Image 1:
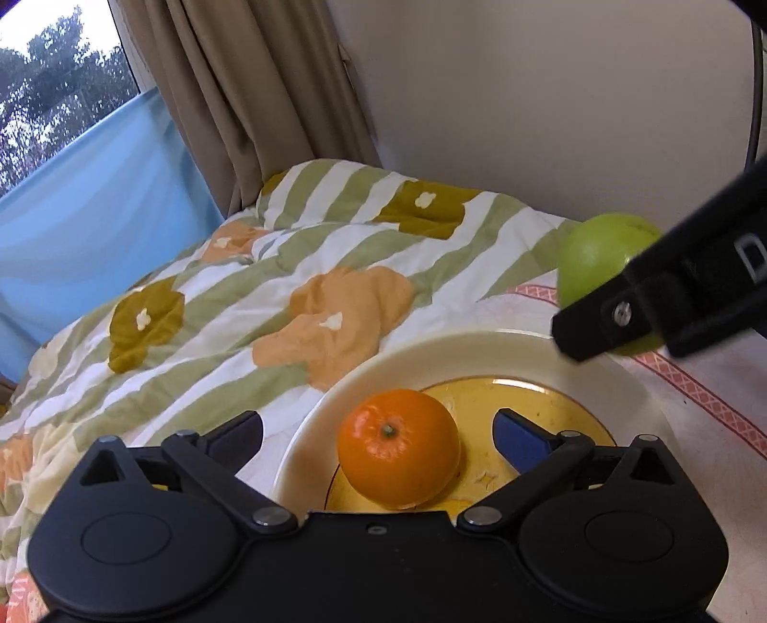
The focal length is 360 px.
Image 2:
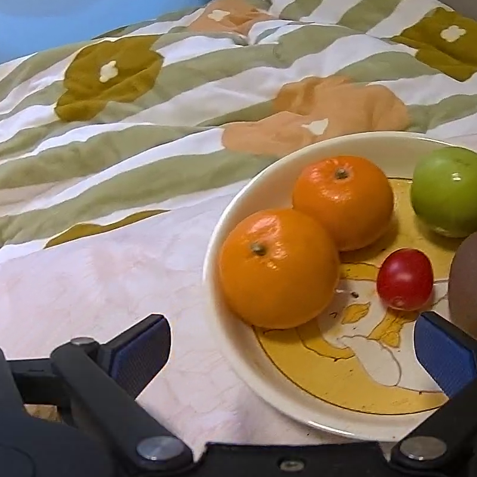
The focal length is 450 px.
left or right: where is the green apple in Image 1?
Right.
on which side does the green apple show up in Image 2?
Right.
